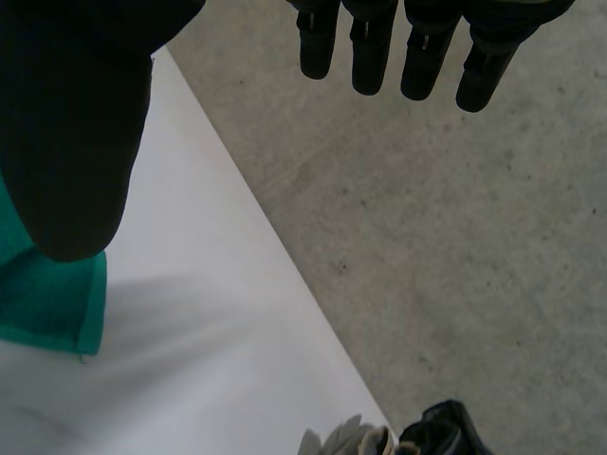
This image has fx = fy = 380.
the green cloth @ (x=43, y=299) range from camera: 0.23 m
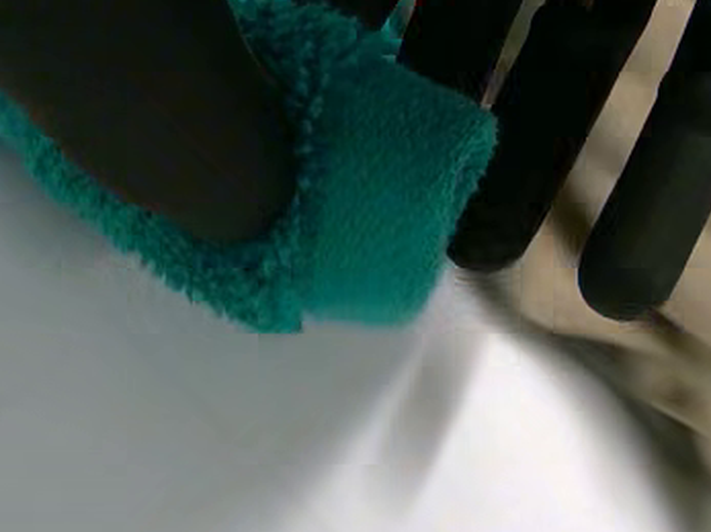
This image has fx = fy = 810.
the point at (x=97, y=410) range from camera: 0.14 m
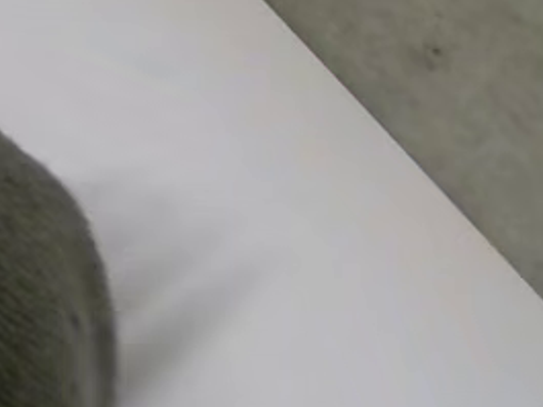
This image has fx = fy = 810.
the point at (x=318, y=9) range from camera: 0.70 m
